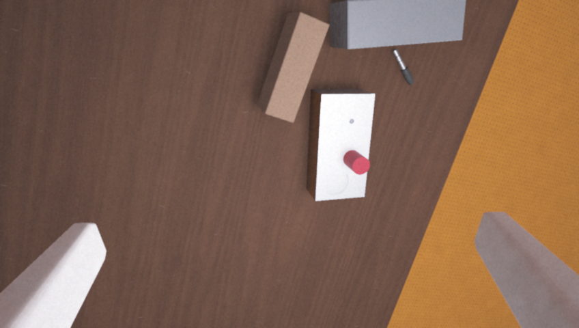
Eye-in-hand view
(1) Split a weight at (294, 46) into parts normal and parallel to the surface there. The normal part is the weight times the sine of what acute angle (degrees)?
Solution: Roughly 90°
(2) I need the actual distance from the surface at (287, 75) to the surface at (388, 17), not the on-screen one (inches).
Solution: Roughly 5.1 in
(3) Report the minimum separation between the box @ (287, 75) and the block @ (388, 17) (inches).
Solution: Roughly 0.7 in
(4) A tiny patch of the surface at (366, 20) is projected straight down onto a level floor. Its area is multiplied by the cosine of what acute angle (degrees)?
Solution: Roughly 0°
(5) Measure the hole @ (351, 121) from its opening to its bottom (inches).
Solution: Roughly 0.4 in
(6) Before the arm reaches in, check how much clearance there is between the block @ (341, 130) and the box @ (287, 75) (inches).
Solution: Roughly 1.0 in
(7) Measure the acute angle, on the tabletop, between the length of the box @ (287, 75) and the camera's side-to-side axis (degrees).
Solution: Roughly 69°
